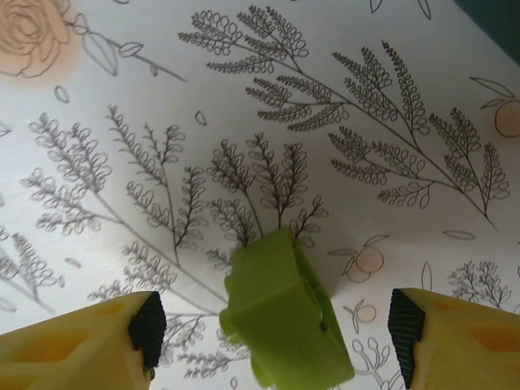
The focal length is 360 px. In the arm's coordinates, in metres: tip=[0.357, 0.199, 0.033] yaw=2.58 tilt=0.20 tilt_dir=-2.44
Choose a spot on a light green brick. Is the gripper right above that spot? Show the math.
Light green brick: at (284, 313)
Spot straight below the gripper: (277, 307)
Offset right in the image ≈ 0.001 m
Offset up in the image ≈ 0.006 m
Image right, in the arm's axes = (cos(yaw), sin(yaw)) = (cos(2.58), sin(2.58)) = (-0.846, 0.533)
Image up, in the arm's axes = (-sin(yaw), cos(yaw)) = (-0.533, -0.846)
Move = offset right × image right + offset up × image up = 0.001 × (-0.846, 0.533) + 0.006 × (-0.533, -0.846) = (-0.004, -0.005) m
Target = tip + move = (0.357, 0.199) + (-0.004, -0.005) = (0.353, 0.194) m
Length of the move = √((-0.004)² + (-0.005)²) = 0.006 m
Lined up (within 0.02 m)? 0.006 < 0.02, so yes
